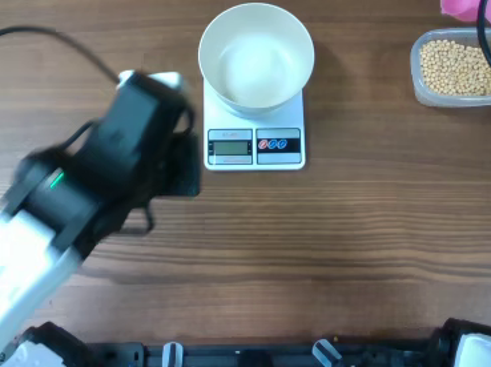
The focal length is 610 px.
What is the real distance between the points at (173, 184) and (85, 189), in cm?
17.7
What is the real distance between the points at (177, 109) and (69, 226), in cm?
13.9
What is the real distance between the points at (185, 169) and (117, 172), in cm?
12.5
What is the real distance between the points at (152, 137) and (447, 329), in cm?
44.7
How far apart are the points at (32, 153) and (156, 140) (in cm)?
10.3
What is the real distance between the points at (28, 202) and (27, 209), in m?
0.005
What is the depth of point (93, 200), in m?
0.46
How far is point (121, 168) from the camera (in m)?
0.51
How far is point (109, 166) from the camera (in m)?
0.51
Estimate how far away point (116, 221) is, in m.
0.49
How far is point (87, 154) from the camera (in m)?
0.52
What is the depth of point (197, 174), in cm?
62.1
